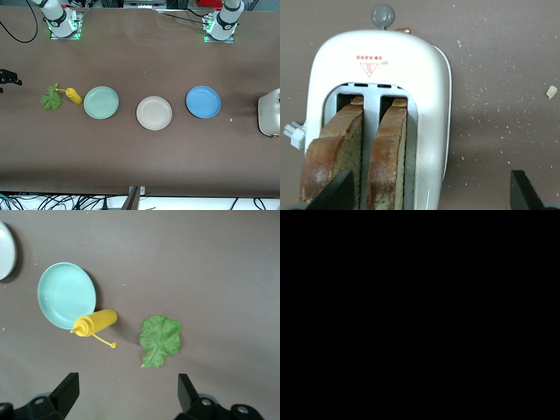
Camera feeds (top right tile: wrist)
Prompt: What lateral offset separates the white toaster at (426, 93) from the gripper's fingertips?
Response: Should be 0.01 meters to the left.

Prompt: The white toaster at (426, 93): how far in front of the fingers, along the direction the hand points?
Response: About 0.08 meters along the axis.

